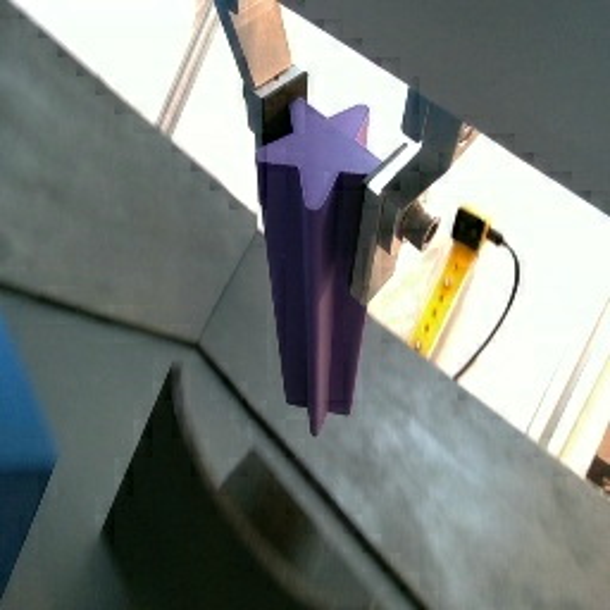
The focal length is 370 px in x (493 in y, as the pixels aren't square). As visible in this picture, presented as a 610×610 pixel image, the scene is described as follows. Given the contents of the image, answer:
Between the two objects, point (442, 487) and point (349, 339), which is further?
point (442, 487)

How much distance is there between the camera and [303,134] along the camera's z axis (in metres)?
0.13

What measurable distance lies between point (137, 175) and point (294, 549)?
1.185ft

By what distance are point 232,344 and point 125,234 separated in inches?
6.30

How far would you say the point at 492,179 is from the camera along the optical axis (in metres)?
0.58

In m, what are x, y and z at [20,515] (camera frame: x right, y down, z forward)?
(-0.095, 0.054, 0.127)

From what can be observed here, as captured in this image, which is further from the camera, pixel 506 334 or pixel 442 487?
pixel 506 334

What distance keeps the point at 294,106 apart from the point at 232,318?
15.37 inches

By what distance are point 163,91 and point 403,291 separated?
79.6 cm

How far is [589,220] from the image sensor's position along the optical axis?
0.51 metres

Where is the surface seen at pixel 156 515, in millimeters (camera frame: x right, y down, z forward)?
(-66, 72, 171)

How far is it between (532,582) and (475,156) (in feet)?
1.53

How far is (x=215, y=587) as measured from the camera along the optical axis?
15.0 centimetres

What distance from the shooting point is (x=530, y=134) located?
0.221 ft

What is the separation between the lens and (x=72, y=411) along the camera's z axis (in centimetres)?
24.4

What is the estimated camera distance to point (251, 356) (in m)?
0.47

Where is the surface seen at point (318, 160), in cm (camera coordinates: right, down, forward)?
(0.7, -3.6, 12.1)

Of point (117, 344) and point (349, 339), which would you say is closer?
point (349, 339)

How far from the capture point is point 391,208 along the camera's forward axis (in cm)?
10.4

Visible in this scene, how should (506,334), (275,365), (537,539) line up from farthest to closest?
(506,334) → (275,365) → (537,539)

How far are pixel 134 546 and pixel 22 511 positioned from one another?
61 millimetres

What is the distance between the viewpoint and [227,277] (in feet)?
1.82

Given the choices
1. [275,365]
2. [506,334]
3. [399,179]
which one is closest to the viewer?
[399,179]
